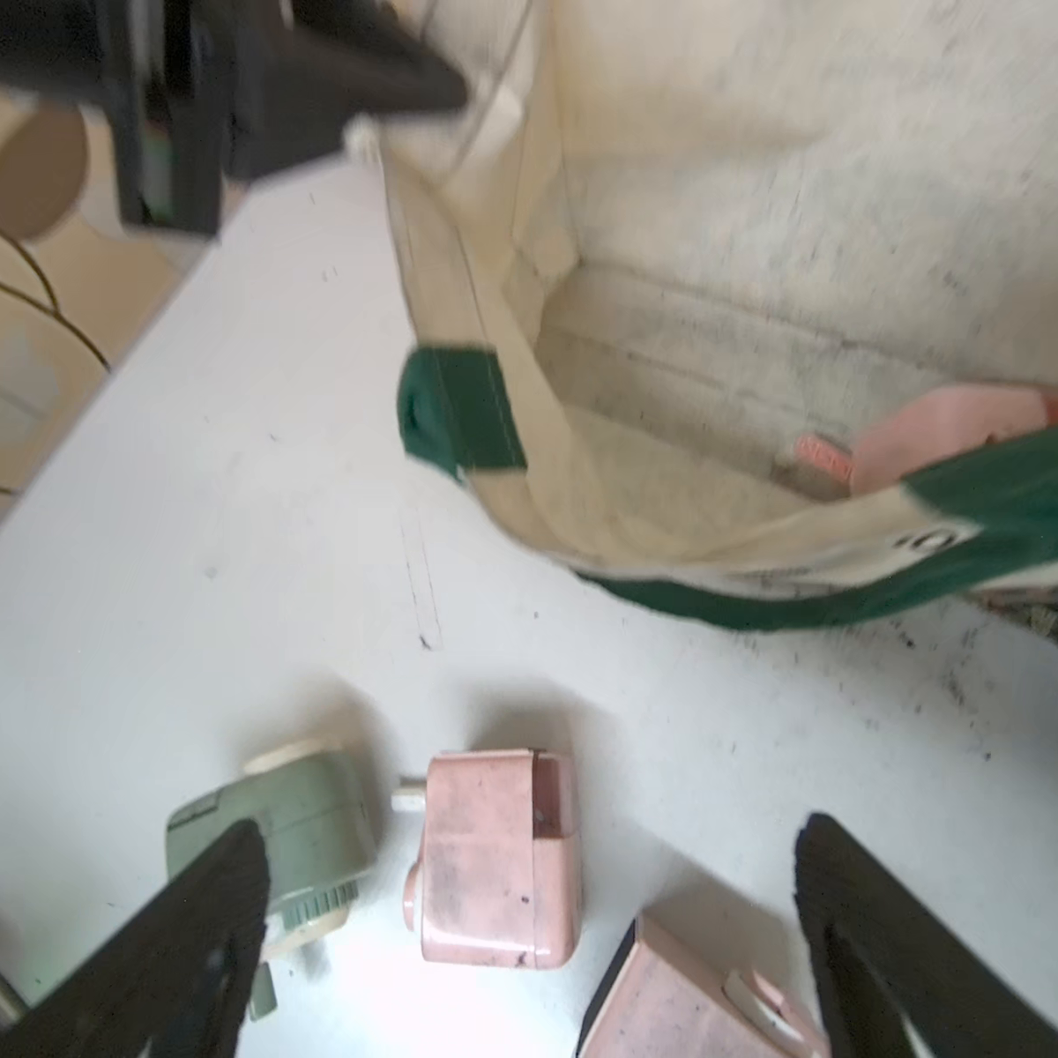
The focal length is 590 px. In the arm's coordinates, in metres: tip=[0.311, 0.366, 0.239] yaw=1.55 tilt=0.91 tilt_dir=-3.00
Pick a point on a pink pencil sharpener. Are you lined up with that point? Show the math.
Pink pencil sharpener: pixel (495, 875)
Spot straight below the gripper: (599, 830)
Gap right in the image ≈ -0.040 m
Gap up in the image ≈ -0.015 m
Image right, in the arm's axes = (cos(yaw), sin(yaw)) = (cos(1.55), sin(1.55)) = (0.021, 1.000)
Image up, in the arm's axes = (-sin(yaw), cos(yaw)) = (-1.000, 0.021)
Move = gap right × image right + gap up × image up = -0.040 × (0.021, 1.000) + (-0.015) × (-1.000, 0.021) = (0.014, -0.040) m
New position = tip + move = (0.311, 0.366) + (0.014, -0.040) = (0.325, 0.326) m
Distance to move = √(0.014² + (-0.040)²) = 0.042 m
Lined up (within 0.02 m)? 0.042 ≥ 0.02, so no
